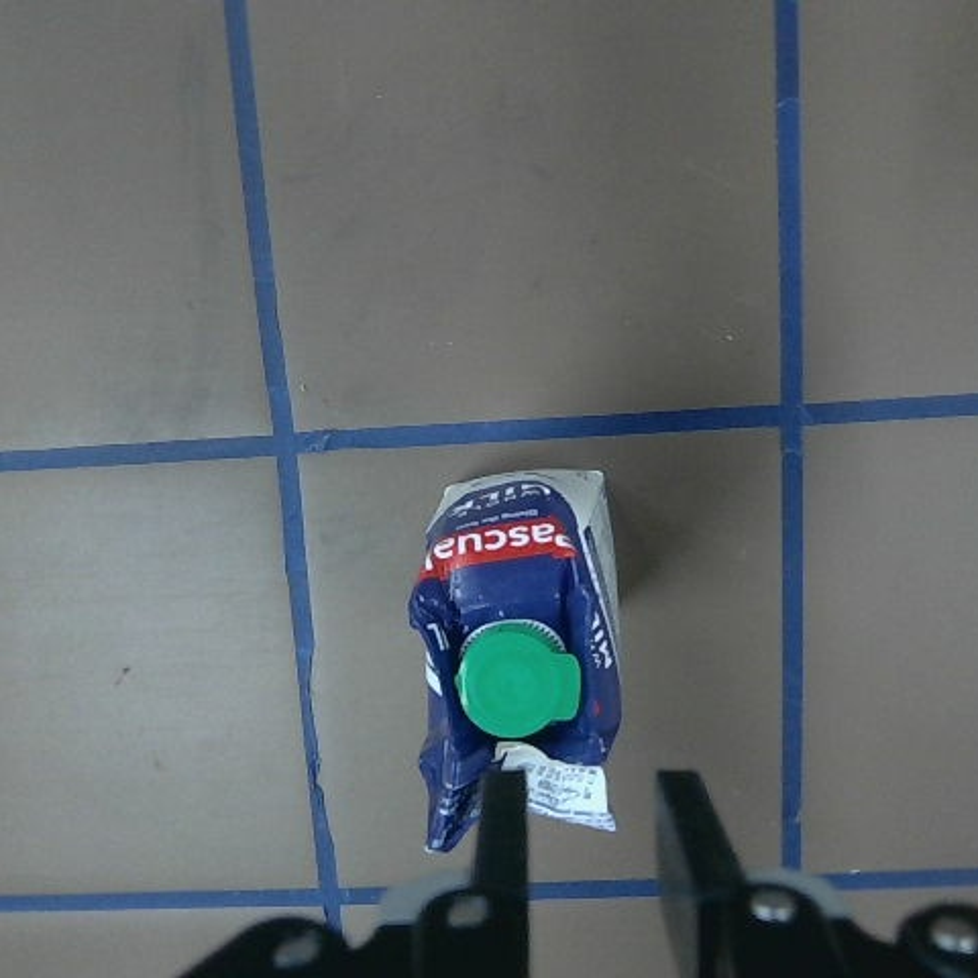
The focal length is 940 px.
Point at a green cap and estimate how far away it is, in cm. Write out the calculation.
Position in the image: (520, 683)
Opposite edges: (461, 696), (573, 658)
Size in the image = √((573 − 461)² + (696 − 658)²) = 118 px
Real size ≈ 3.4 cm
Depth = focal length × real size ÷ size in the image = 940 × 3.4 ÷ 118 = 27.1 cm
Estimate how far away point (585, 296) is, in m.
0.43
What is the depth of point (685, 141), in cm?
41.3
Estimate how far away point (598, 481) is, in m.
0.43
